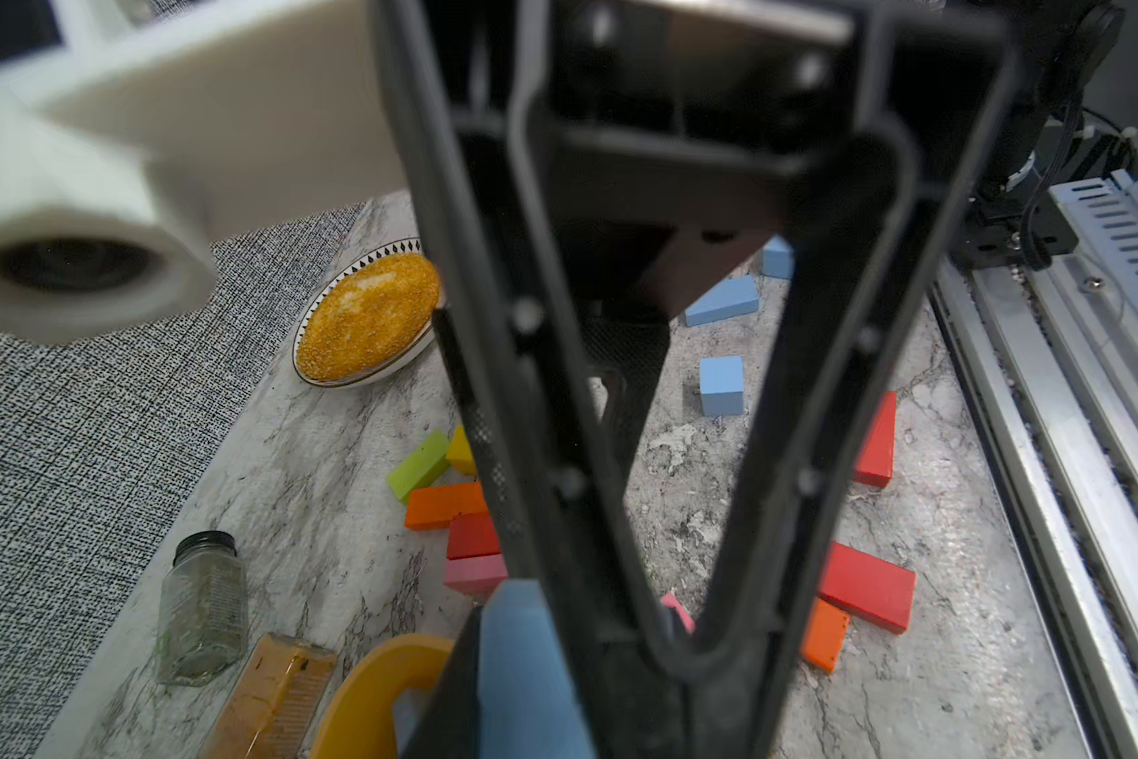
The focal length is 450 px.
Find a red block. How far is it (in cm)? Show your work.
Position in the image: (866, 585)
Edge pixels: (858, 616), (879, 559)
Size in pixels = sqrt((879 - 858)**2 + (616 - 559)**2) = 61 px
Real size ~ 3.1 cm
Distance from the camera = focal length * real size / size in pixels = 450 * 3.1 / 61 = 22.9 cm
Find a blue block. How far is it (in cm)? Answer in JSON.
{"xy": [718, 371], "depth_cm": 32.5}
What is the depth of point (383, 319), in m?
0.45
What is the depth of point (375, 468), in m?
0.41
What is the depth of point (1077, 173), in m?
0.35
